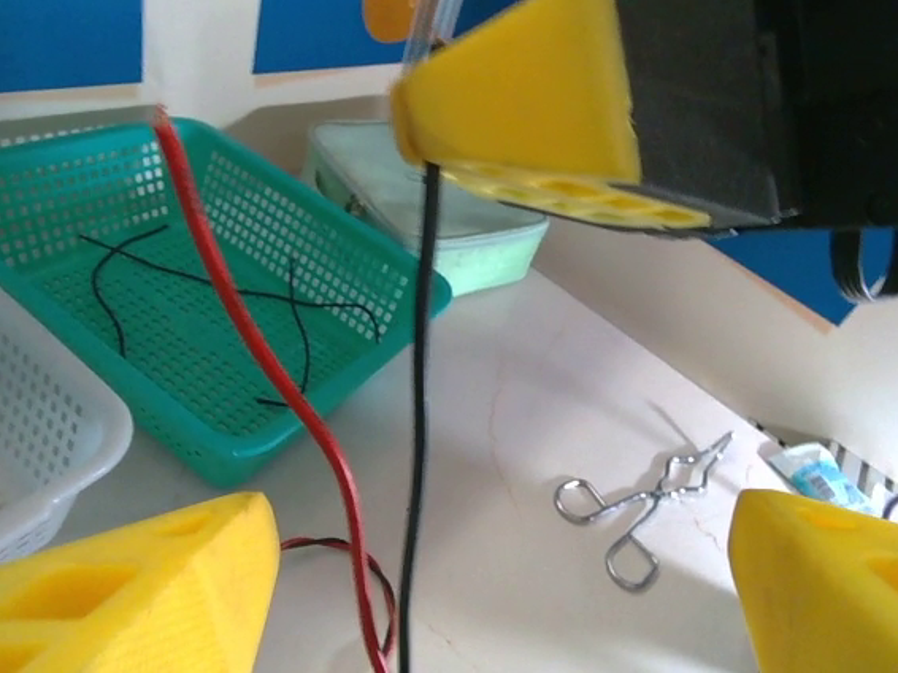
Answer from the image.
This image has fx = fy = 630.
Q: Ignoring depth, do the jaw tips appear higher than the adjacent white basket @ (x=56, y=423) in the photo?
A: nope
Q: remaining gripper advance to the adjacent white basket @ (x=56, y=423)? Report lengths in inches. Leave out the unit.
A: 9.2
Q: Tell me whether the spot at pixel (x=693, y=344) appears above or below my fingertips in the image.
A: above
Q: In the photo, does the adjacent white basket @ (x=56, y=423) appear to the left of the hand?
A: yep
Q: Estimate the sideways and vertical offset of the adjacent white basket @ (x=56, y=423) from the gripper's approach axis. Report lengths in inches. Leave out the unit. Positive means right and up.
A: (-10.6, -6.5)
